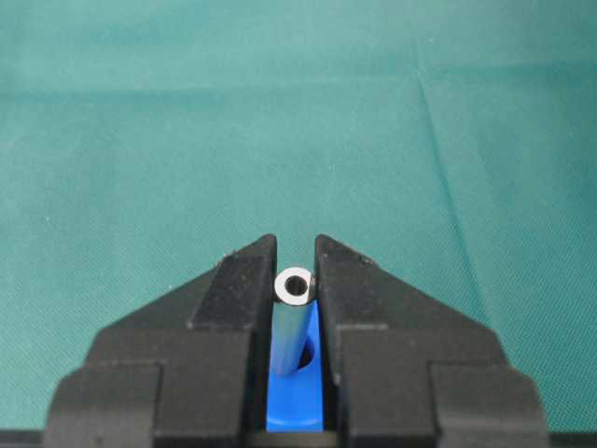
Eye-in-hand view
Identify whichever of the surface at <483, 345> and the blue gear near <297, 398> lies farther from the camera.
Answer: The more distant is the blue gear near <297, 398>.
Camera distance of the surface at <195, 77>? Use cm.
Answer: About 31.8 cm.
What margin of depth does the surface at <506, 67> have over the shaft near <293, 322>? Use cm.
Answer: By about 17.3 cm.
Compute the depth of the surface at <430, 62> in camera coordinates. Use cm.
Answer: Somewhere near 32.8 cm.
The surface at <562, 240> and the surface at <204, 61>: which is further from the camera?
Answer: The surface at <204, 61> is more distant.
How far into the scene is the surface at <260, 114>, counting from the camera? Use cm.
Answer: Approximately 30.7 cm.
